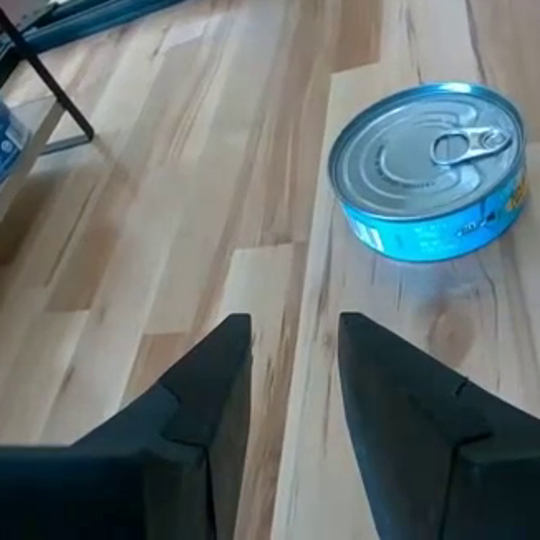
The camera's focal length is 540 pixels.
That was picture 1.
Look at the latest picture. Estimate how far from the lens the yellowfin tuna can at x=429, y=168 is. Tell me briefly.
The depth of the yellowfin tuna can at x=429, y=168 is 23 centimeters.
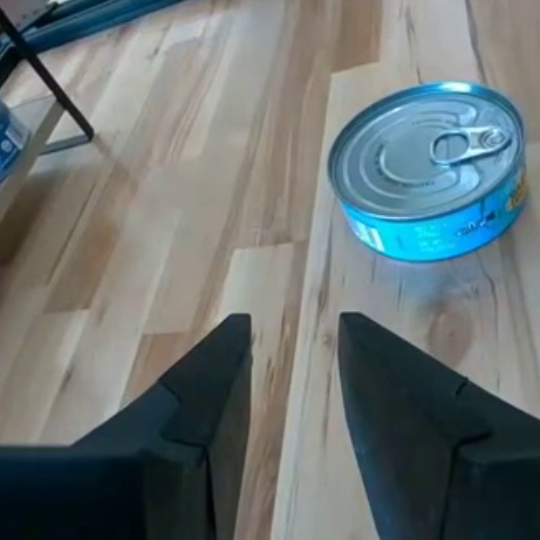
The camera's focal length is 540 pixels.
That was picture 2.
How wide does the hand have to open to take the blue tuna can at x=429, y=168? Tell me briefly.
To grasp the blue tuna can at x=429, y=168, the gripper must open about 8 centimeters.
